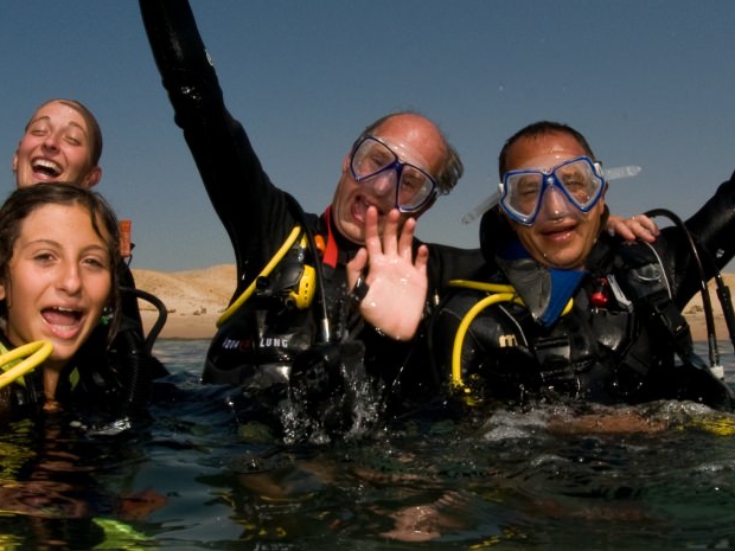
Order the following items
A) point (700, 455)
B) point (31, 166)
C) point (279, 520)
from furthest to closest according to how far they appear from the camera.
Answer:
point (31, 166) > point (700, 455) > point (279, 520)

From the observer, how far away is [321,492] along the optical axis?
2.91m

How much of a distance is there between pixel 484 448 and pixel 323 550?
1.06 meters

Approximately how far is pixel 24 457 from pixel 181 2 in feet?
6.51

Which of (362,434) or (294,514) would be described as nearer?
(294,514)

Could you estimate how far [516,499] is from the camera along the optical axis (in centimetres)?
278

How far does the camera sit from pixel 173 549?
242 cm

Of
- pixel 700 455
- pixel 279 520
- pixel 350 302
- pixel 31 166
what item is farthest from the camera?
pixel 31 166

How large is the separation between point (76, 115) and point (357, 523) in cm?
311

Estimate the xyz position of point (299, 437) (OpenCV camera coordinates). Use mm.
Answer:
(-228, 547, 3699)

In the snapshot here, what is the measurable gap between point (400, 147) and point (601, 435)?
1.47 meters

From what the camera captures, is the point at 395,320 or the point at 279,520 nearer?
the point at 279,520

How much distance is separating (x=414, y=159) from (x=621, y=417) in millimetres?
1331

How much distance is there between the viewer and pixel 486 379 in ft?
13.2

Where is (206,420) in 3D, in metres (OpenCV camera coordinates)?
(-0.61, 0.55, 4.17)

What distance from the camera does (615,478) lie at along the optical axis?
2956mm

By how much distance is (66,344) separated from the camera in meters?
3.42

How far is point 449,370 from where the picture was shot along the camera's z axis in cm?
393

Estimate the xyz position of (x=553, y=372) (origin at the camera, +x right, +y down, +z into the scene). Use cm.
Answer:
(67, 35, 393)

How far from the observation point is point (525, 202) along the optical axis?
4071 millimetres

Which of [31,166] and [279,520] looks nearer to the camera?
[279,520]

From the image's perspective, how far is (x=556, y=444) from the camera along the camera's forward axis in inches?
132

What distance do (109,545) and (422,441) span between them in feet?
4.33
